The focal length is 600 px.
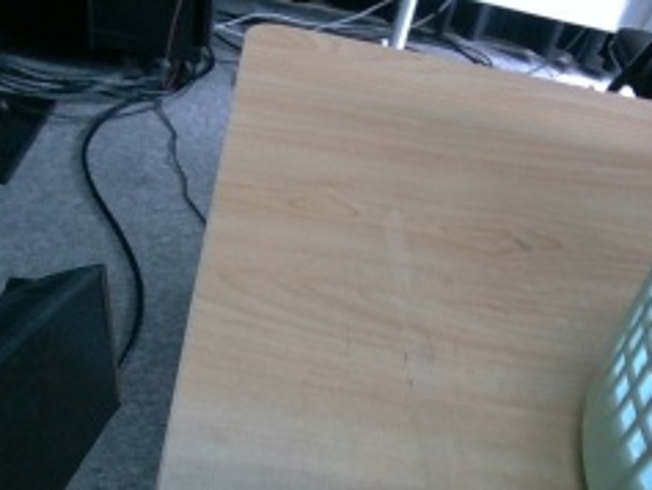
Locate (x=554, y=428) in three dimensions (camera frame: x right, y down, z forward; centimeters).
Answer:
(7.8, 6.3, 19.9)

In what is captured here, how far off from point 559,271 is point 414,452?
4.95 inches

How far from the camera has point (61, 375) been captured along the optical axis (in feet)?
0.253

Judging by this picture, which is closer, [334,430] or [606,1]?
[334,430]

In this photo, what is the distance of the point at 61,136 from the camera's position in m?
1.239

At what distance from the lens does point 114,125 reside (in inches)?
51.39

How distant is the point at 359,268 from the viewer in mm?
240

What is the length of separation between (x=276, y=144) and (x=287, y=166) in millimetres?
19

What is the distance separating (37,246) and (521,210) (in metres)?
0.916

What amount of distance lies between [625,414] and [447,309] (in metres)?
0.079

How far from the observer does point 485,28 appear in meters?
2.033

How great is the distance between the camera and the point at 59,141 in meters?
1.222

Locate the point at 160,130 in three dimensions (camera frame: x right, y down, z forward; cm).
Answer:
(-36.1, -24.9, 132.6)

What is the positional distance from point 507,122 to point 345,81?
0.103 m

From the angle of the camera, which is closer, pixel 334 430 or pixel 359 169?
pixel 334 430

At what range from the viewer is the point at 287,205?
0.859 ft

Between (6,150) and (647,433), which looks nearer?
(647,433)

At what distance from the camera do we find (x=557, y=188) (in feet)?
1.049

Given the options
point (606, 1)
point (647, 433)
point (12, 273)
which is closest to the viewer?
point (647, 433)

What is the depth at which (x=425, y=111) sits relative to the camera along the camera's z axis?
1.161 feet

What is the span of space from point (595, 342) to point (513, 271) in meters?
0.045

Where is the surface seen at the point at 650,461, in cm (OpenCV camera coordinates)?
(8.6, 5.7, 15.3)

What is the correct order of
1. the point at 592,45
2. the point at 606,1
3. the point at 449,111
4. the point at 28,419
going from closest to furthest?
the point at 28,419, the point at 449,111, the point at 606,1, the point at 592,45
